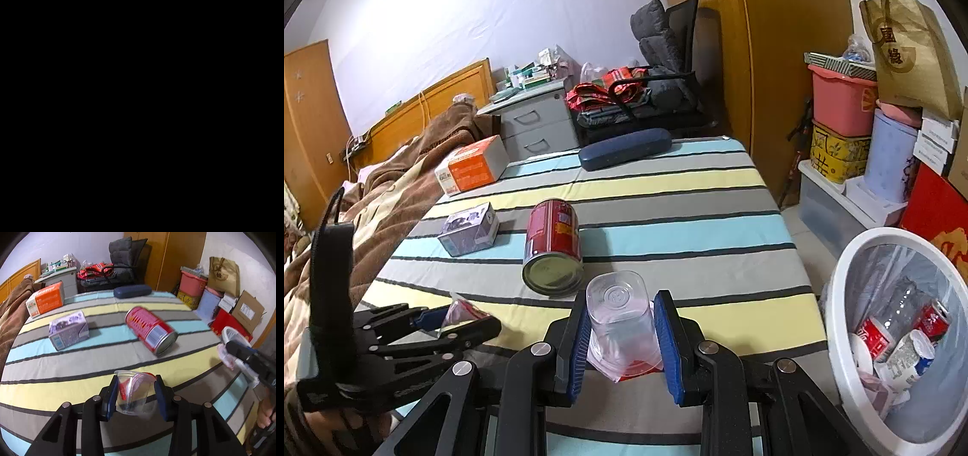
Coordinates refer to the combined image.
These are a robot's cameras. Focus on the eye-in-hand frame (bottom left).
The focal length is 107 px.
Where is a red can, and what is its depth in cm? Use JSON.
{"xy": [150, 328], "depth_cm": 14.7}
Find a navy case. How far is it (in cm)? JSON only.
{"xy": [132, 291], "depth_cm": 29.7}
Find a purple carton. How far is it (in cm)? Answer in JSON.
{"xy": [69, 330], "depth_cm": 14.0}
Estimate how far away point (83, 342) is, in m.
0.169
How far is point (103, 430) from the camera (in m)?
0.091
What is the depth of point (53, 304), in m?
0.220
